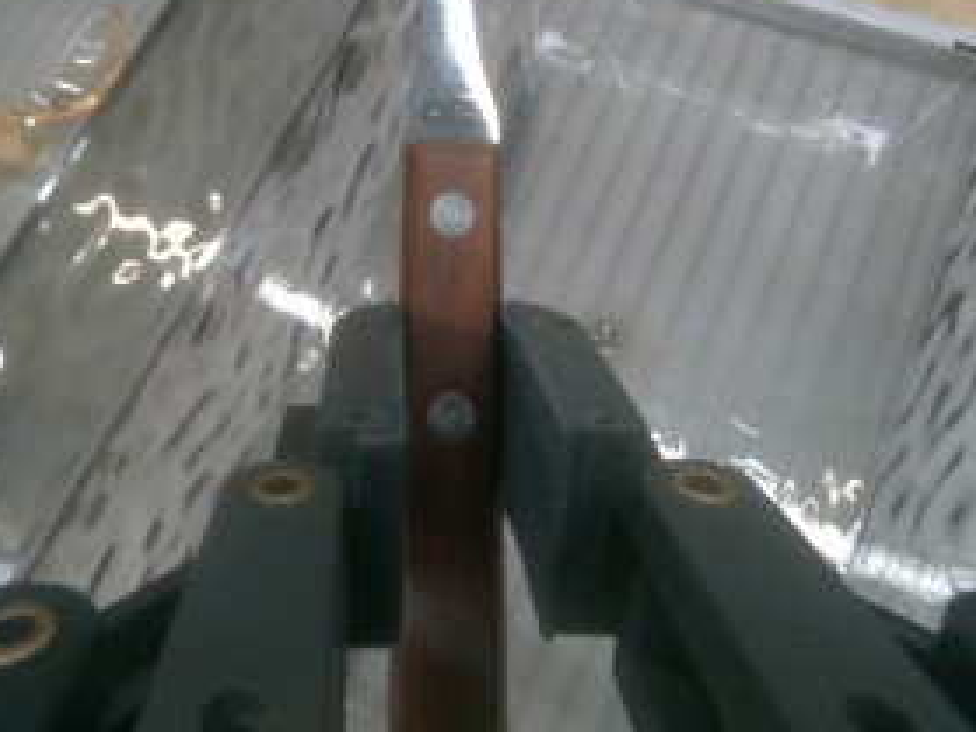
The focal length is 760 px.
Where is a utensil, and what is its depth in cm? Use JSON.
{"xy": [449, 649], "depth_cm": 8.7}
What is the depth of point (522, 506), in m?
0.085
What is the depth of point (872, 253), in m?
0.207
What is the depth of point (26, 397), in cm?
17.4
